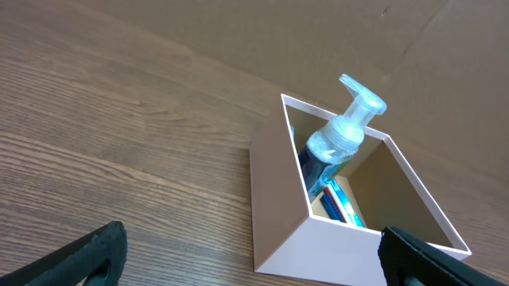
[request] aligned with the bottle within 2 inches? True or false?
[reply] false
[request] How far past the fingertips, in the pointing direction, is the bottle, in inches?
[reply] It's 7.0 inches.
